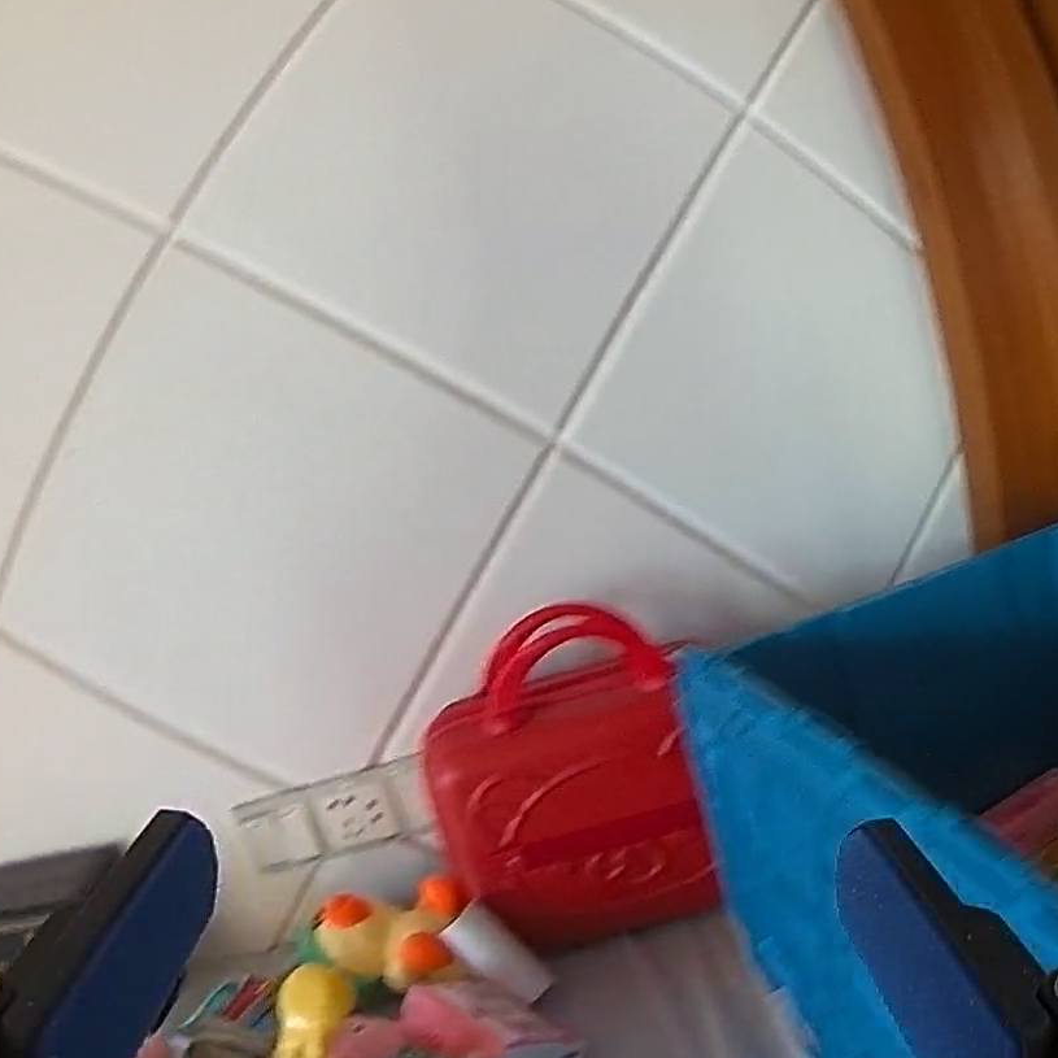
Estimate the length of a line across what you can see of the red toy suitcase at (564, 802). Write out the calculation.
True size ~ 30.2 cm
Endpoints: (526, 614), (594, 943)
Size in pixels = sqrt((594 - 526)**2 + (943 - 614)**2) = 336 px
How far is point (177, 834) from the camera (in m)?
0.099
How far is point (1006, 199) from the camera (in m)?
0.648
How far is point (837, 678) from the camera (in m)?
0.523
